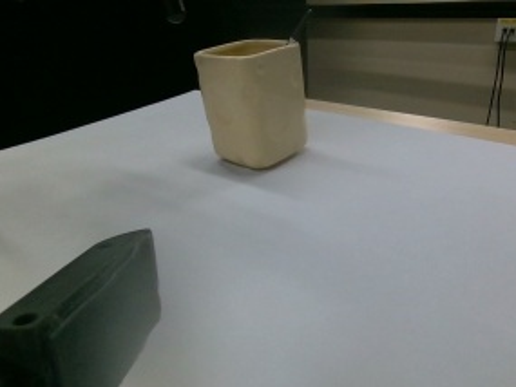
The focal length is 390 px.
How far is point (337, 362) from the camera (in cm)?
19.3
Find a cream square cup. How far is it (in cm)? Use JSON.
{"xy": [248, 69], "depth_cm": 33.3}
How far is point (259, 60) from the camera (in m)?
0.34
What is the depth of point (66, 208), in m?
0.35
